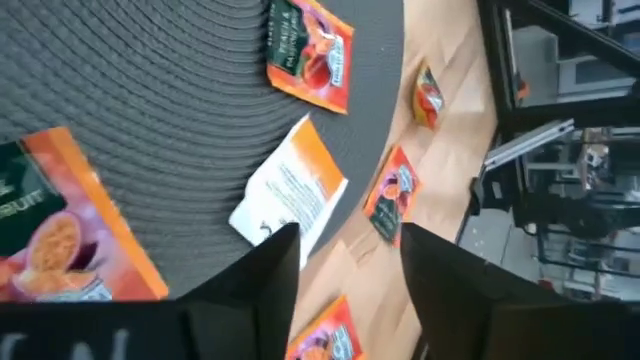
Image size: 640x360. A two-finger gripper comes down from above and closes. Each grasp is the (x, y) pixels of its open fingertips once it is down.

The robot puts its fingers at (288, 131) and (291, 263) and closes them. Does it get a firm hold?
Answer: No

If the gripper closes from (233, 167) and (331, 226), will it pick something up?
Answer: Yes

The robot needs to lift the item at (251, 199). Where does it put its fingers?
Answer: [[263, 133], [326, 234]]

